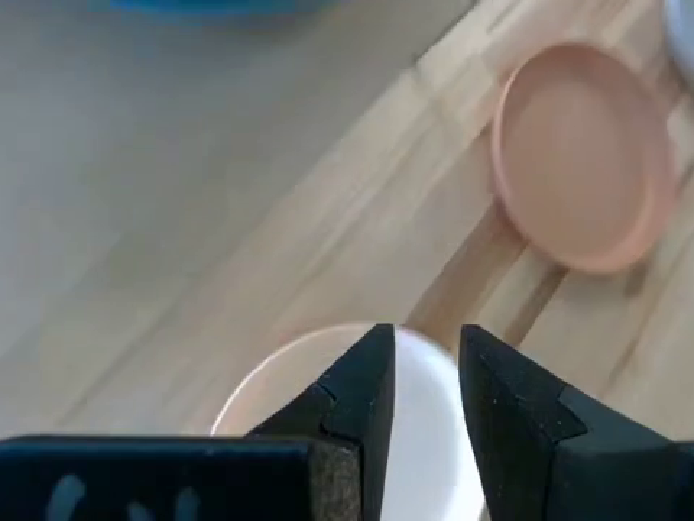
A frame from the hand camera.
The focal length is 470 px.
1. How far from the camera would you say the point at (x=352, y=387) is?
The camera is 2.9 inches from the point at (x=352, y=387).
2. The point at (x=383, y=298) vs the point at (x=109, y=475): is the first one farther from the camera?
yes
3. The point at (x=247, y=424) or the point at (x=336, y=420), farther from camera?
The point at (x=247, y=424) is deeper.
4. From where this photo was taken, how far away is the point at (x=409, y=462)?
12.5 inches.
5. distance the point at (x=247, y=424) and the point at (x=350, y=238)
5.2 inches
